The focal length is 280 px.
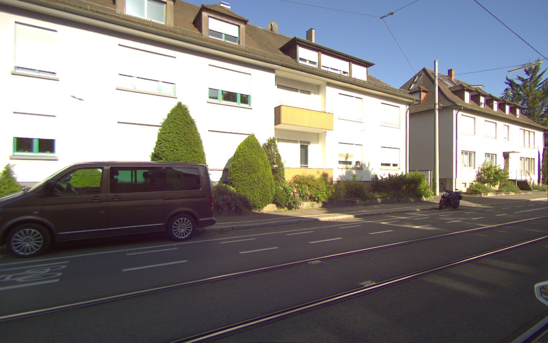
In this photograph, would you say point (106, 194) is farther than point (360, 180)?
No

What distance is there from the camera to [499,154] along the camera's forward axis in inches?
1173

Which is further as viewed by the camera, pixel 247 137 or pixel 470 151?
pixel 470 151

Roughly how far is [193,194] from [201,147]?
4168mm

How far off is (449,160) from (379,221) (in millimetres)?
19048

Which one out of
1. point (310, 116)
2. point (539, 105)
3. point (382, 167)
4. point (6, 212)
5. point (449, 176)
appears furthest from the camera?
point (539, 105)

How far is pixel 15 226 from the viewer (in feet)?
18.4

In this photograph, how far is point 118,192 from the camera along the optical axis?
6.43 m

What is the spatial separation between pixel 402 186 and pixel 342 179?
5.04 metres

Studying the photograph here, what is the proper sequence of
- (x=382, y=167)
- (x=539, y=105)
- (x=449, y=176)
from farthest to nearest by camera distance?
(x=539, y=105) > (x=449, y=176) > (x=382, y=167)

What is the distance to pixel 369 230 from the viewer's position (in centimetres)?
825

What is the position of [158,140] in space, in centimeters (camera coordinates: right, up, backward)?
(-429, 116, -1029)

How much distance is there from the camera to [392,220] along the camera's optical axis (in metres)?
10.3

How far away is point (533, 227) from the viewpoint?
8388 millimetres

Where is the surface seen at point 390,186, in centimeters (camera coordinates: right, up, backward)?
(721, -77, -1779)

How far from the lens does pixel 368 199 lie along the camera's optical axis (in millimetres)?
16078

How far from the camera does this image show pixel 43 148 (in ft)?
39.8

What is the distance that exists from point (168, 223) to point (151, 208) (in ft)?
1.79

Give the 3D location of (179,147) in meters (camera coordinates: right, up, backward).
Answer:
(-3.53, 0.92, -10.26)

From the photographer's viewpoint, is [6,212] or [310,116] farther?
[310,116]

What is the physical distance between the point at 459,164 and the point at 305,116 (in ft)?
62.8

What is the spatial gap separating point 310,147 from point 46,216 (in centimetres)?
1356

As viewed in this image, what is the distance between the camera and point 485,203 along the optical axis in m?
17.1
